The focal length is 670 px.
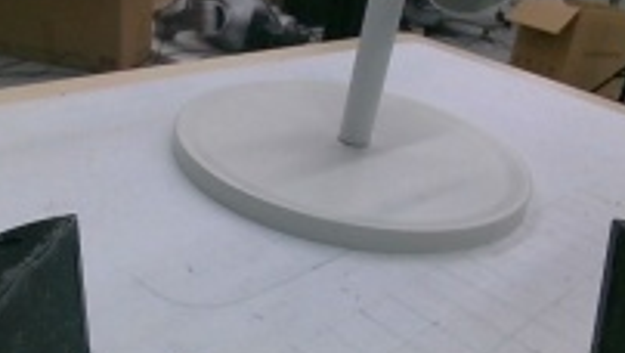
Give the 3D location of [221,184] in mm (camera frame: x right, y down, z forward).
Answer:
(-46, 4, 331)

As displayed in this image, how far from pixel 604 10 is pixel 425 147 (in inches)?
104.80

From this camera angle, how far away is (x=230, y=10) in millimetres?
2514

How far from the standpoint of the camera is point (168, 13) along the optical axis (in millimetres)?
2627

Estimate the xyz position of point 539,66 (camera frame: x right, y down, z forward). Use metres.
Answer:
(0.933, -0.449, 2.862)

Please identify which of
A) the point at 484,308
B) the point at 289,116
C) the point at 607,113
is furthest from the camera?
the point at 607,113

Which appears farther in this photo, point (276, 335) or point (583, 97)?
point (583, 97)

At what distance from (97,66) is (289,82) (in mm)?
1983

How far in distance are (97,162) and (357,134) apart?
0.482ft

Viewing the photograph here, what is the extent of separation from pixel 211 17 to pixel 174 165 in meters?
2.26

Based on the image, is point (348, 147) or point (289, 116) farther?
point (289, 116)

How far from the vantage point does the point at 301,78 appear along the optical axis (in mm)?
536

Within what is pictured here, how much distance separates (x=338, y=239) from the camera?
0.31 meters

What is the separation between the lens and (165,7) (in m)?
2.71

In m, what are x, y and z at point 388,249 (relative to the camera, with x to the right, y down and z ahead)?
(0.035, 0.034, 0.315)

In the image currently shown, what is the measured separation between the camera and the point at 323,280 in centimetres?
28.7

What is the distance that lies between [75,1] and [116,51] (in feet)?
0.65

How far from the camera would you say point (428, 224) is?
1.060 ft

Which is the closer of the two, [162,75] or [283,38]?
[162,75]

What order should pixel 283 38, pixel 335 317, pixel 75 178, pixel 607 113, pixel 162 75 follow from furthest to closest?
1. pixel 283 38
2. pixel 607 113
3. pixel 162 75
4. pixel 75 178
5. pixel 335 317

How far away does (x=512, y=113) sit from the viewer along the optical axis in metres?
0.54

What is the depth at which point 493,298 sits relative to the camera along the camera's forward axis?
0.29m

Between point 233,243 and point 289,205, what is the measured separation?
0.108 feet
